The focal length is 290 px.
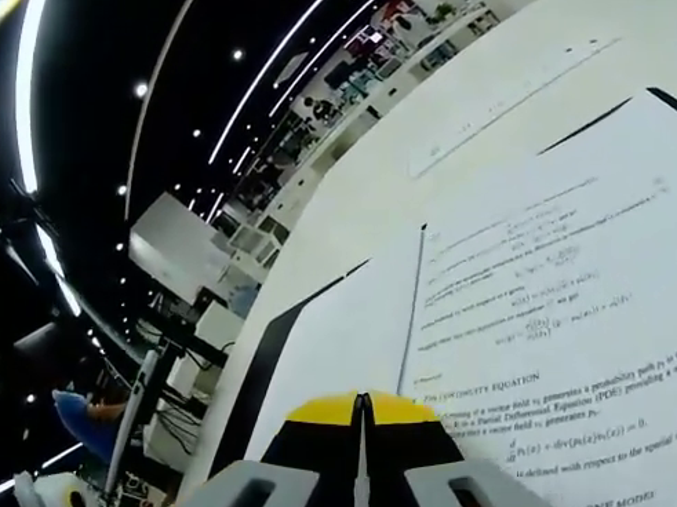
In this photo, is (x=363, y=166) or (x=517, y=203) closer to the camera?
(x=517, y=203)

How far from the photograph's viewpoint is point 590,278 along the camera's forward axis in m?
0.074

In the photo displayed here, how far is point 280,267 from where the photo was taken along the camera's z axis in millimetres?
595

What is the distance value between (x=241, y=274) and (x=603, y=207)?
13.936 ft

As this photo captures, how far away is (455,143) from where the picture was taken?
264 millimetres

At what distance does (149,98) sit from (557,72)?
131.85 inches

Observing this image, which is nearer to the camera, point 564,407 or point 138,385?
point 564,407

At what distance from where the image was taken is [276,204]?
112.52 inches

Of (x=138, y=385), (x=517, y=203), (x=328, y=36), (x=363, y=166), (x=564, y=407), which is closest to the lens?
(x=564, y=407)

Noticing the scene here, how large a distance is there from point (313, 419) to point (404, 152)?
38.4 centimetres

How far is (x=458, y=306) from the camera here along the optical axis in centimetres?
12.6

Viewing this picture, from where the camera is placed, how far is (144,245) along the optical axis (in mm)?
3819

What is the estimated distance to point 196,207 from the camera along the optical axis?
202.37 inches

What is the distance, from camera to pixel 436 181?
24.9cm

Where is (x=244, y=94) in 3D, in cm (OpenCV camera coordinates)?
(-169.7, -283.8, 445.4)

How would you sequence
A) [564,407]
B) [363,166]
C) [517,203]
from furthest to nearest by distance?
[363,166] > [517,203] > [564,407]

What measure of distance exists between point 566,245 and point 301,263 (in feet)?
1.311

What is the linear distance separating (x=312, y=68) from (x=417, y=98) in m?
5.642

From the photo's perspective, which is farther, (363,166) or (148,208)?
(148,208)

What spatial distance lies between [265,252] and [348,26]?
16.595 ft

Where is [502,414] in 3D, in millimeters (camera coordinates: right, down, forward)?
(54, 53, 74)

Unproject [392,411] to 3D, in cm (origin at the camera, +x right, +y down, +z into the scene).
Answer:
(1.8, 5.3, 8.7)

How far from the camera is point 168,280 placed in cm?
416.1
